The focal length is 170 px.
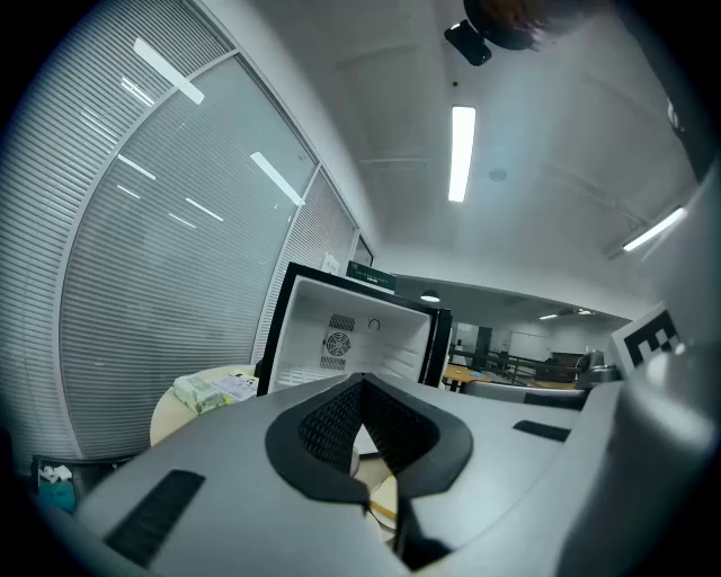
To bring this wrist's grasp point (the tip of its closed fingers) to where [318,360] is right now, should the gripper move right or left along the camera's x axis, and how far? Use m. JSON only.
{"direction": "left", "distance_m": 0.143}

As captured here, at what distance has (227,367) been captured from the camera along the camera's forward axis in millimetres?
675

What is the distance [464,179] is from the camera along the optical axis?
4.996 feet

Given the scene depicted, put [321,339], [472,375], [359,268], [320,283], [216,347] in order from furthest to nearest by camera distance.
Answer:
[472,375], [216,347], [321,339], [359,268], [320,283]

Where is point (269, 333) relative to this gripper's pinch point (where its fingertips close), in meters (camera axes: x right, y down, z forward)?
(-0.184, 0.031, 0.201)

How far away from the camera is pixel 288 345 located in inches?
19.91

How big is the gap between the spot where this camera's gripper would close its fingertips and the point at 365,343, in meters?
0.518

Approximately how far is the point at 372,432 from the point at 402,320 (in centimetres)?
48.5

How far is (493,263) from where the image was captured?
2.431 metres

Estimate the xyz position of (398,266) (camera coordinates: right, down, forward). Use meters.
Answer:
(0.715, -0.435, 3.027)

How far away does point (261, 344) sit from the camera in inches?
43.78

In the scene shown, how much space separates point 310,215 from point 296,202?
0.634 feet

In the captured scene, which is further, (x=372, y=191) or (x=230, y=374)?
(x=372, y=191)

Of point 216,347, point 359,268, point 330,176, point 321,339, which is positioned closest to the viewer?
point 359,268

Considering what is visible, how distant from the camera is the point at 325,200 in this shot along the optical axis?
1.557 m

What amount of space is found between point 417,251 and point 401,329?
2708mm

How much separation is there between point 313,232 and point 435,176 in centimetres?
192.3

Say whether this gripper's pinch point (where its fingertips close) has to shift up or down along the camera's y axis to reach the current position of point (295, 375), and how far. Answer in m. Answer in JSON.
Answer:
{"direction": "down", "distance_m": 0.162}

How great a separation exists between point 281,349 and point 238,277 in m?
0.861

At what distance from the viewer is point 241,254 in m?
0.913

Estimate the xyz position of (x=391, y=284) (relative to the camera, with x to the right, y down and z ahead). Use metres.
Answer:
(0.098, -0.018, 0.505)

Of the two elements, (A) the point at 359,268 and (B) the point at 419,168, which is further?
(B) the point at 419,168

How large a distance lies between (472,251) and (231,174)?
327.6cm

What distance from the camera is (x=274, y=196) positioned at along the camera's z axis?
103.6 cm

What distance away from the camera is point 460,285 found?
2692 millimetres

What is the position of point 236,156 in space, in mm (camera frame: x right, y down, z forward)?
(-708, -778, 702)

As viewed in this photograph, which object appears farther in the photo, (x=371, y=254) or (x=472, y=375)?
(x=371, y=254)
